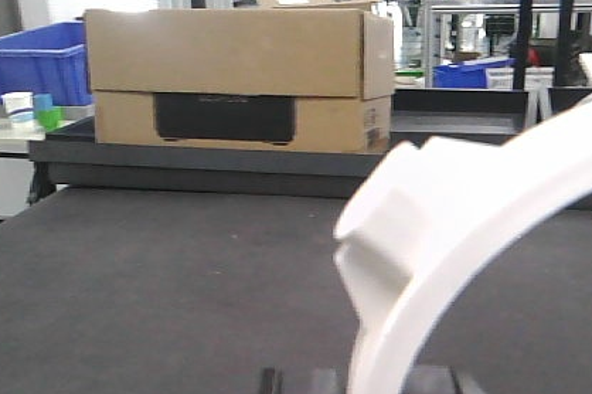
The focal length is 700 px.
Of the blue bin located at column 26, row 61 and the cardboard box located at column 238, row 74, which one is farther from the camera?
the blue bin
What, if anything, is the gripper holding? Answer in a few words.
Nothing that can be seen
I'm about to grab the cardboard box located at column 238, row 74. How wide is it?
21.4 centimeters
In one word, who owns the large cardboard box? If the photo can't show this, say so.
Unknown
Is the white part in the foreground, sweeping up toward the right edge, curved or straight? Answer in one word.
Curved
